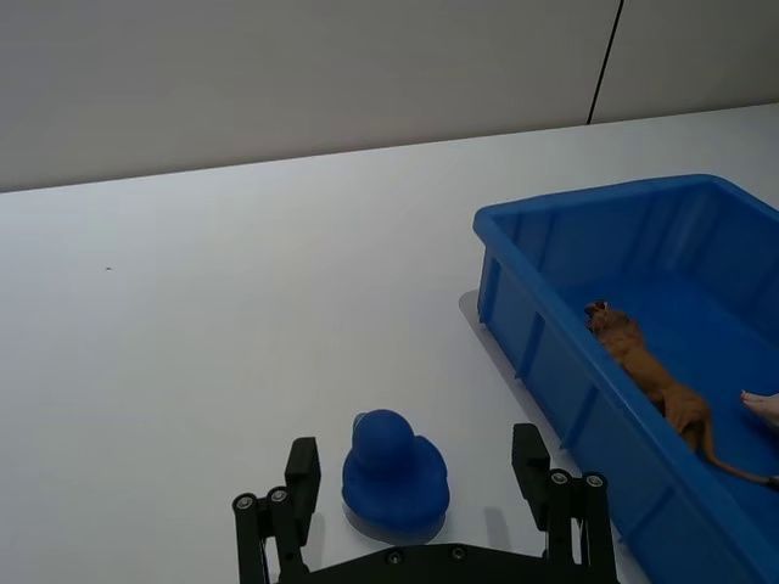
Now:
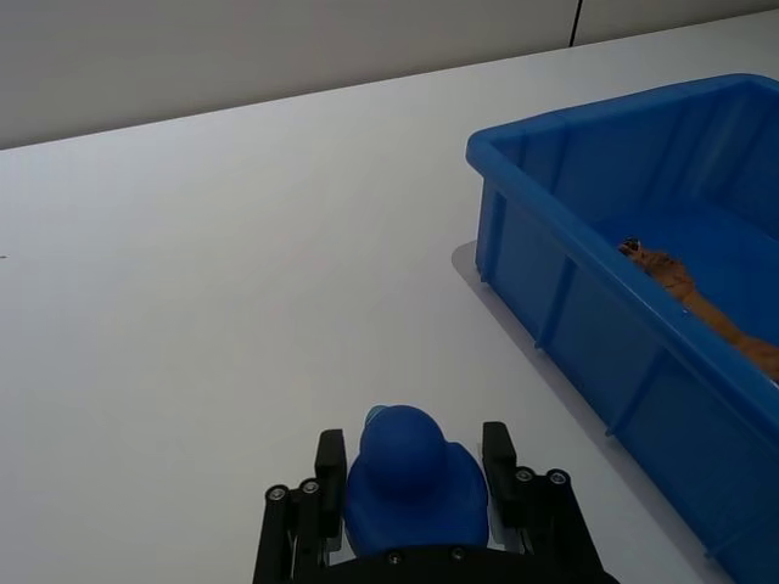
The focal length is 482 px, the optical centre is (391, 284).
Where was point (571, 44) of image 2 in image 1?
[588, 122]
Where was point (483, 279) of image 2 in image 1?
[481, 320]
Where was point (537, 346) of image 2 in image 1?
[517, 377]
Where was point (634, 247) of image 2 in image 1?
[602, 306]
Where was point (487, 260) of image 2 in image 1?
[485, 307]
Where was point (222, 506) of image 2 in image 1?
[265, 470]
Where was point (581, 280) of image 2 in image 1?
[545, 328]
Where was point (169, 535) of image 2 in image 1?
[227, 485]
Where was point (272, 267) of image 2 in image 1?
[315, 295]
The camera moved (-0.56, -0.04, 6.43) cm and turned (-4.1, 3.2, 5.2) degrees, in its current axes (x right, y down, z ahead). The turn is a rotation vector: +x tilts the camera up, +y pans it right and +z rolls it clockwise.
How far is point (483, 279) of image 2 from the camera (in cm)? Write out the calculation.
Same point in image 1: (481, 320)
Lens distortion: small
Corrected for the turn = (481, 320) rotated by (4.1, -3.2, -5.2) degrees = (455, 278)
Shift in x = 455 - 483 = -28 px
Pixels from centre = 455 - 391 = 64 px
Depth = (focal length · move right - pixels from centre · move ahead) / shift = (482 · (-0.56) - 64 · 6.43) / (-28) = (-269.92 - 411.52) / (-28) = -681.44 / (-28) = 24.3 cm
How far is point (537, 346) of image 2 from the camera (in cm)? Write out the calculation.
Same point in image 1: (517, 377)
Lens distortion: small
Corrected for the turn = (517, 377) rotated by (4.1, -3.2, -5.2) degrees = (494, 330)
Shift in x = 494 - 537 = -43 px
Pixels from centre = 494 - 391 = 103 px
Depth = (focal length · move right - pixels from centre · move ahead) / shift = (482 · (-0.56) - 103 · 6.43) / (-43) = (-269.92 - 662.29) / (-43) = -932.21 / (-43) = 21.7 cm
